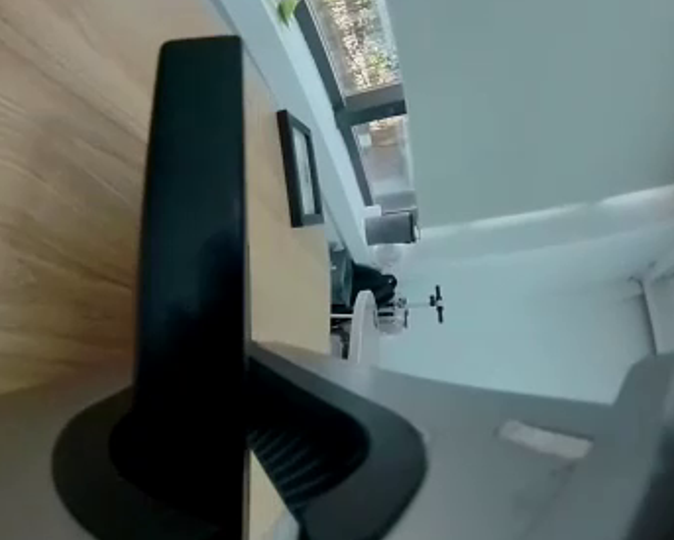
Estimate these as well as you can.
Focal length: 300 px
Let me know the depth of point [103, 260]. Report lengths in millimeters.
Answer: 111
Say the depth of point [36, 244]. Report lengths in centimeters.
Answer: 7.7
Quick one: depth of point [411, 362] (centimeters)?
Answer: 265.9
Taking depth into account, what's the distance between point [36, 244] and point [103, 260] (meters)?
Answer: 0.035
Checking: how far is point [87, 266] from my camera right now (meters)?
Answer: 0.102
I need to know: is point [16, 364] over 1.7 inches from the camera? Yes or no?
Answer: Yes.
